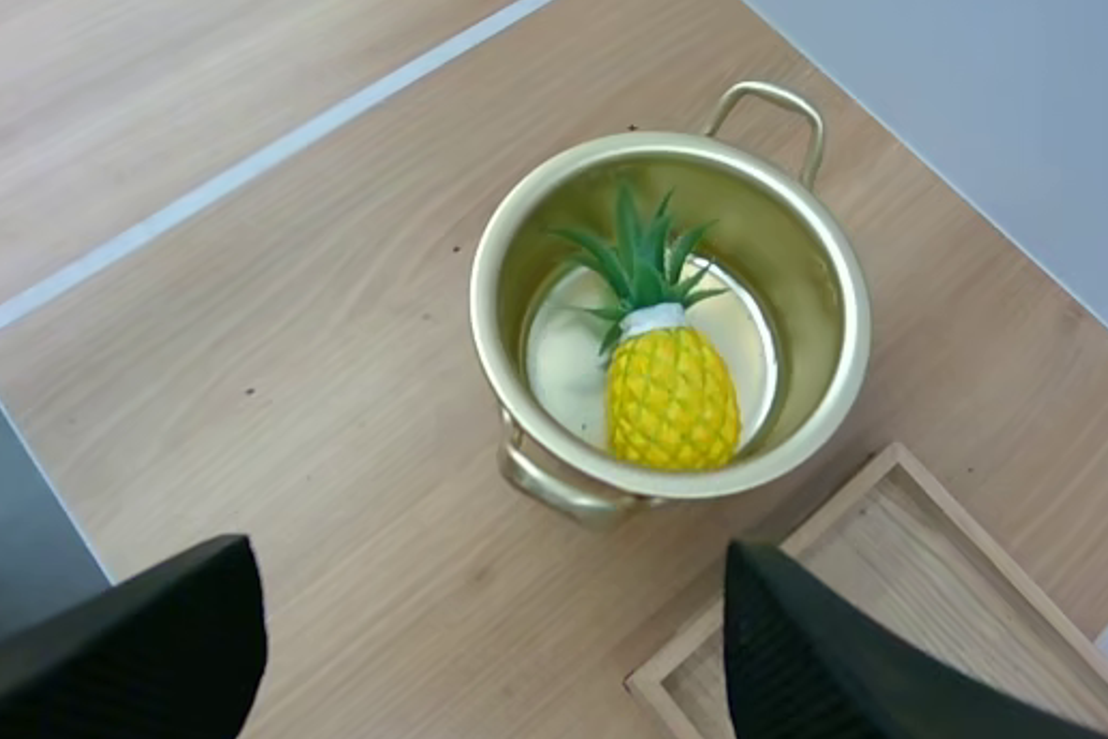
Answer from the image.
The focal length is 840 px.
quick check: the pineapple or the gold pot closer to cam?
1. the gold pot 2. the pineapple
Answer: 2.
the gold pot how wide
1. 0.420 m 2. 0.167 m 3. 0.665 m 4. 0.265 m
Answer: 2.
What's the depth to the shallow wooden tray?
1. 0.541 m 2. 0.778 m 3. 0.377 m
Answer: 3.
